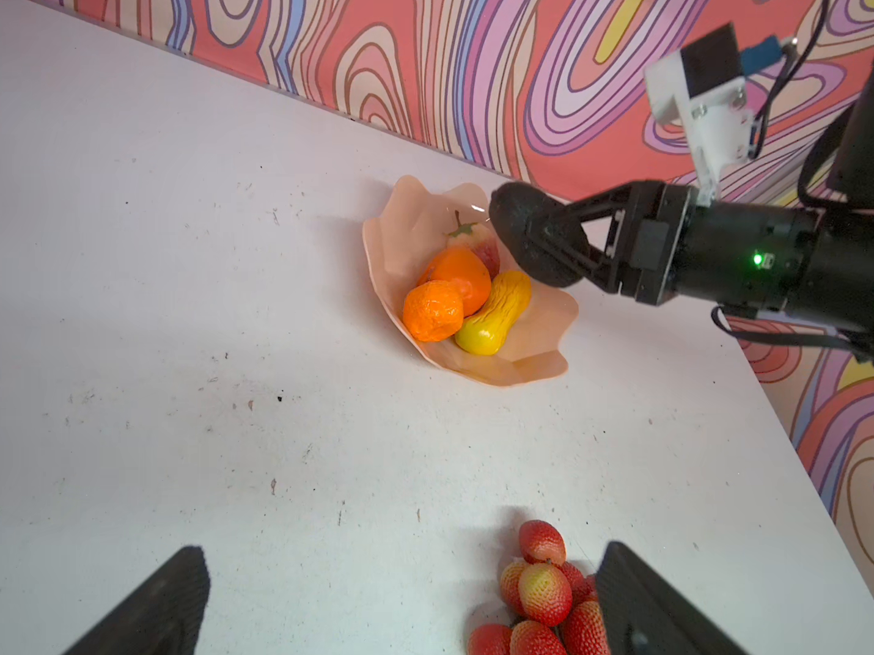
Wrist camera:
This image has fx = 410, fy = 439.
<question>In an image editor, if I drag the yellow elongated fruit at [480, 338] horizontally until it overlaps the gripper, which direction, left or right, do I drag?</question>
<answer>Left</answer>
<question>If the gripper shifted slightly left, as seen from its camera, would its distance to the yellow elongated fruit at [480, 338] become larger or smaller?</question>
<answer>Larger</answer>
